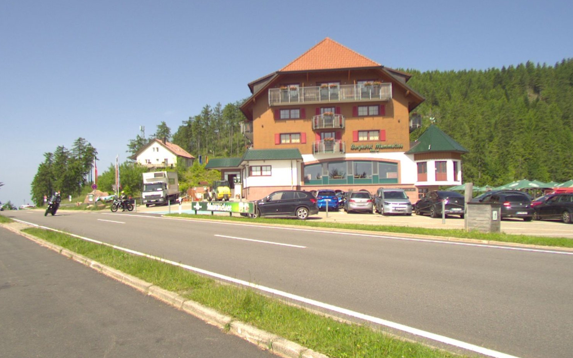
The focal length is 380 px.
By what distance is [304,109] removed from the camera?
152 feet

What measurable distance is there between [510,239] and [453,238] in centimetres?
133

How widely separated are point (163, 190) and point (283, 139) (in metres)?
15.5

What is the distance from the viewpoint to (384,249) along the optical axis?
29.9 feet

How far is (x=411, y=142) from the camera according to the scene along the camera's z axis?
45.5 m

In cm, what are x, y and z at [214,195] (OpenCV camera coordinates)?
(-847, 185, 4436)

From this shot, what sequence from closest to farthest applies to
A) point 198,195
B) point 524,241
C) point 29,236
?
point 524,241, point 29,236, point 198,195

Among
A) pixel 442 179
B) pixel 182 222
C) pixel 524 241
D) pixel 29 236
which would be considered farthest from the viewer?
pixel 442 179

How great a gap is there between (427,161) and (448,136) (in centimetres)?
438

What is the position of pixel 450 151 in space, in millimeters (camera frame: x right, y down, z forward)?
(17789, -2901, 43276)

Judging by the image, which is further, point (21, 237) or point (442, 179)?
point (442, 179)

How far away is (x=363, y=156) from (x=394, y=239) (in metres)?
35.2

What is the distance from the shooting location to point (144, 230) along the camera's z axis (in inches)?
576

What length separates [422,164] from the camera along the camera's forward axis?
44.8 meters

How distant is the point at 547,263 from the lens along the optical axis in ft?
24.1

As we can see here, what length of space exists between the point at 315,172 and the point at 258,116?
1077cm

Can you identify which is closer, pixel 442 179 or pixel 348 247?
pixel 348 247

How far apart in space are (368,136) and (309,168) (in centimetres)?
771

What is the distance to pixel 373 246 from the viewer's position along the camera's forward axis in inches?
376

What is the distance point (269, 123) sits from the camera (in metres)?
46.5

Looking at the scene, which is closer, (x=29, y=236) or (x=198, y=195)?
(x=29, y=236)

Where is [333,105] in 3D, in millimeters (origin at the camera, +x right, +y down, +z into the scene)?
(5524, -8488, 46113)

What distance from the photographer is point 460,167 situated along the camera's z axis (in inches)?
1774
